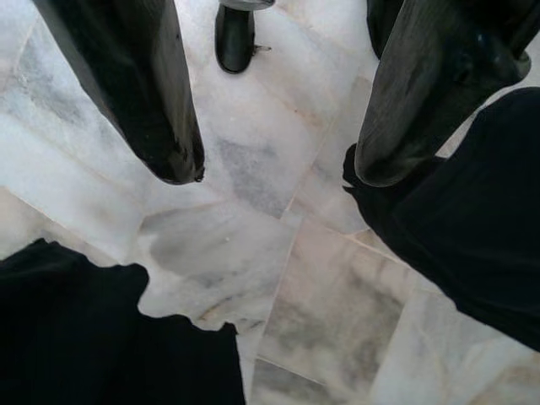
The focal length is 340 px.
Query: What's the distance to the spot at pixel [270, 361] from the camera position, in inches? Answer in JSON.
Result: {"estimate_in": 29.8}
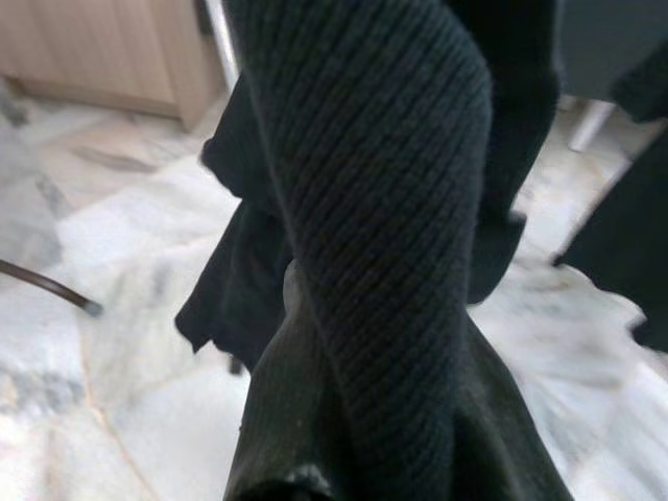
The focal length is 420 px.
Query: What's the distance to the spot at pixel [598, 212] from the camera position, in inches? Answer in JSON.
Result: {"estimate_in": 29.9}
